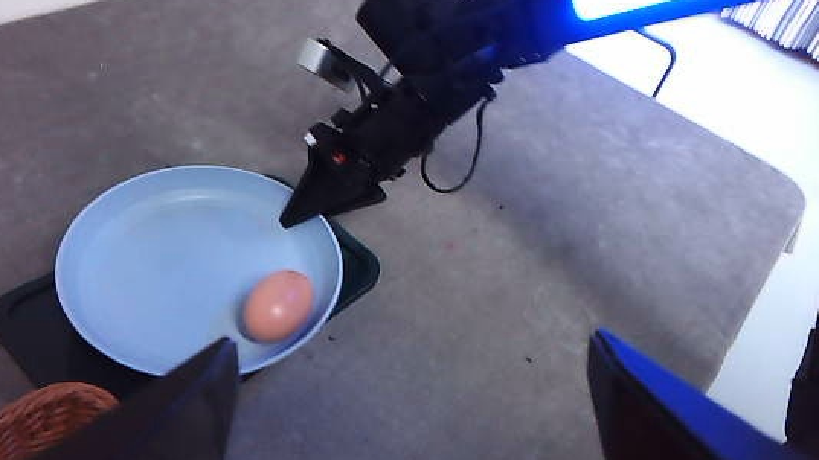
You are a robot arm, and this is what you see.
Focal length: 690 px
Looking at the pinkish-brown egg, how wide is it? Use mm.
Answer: 50 mm
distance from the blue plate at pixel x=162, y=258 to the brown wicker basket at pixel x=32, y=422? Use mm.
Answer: 187 mm
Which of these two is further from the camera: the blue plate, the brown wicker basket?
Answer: the blue plate
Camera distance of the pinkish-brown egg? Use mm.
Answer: 523 mm
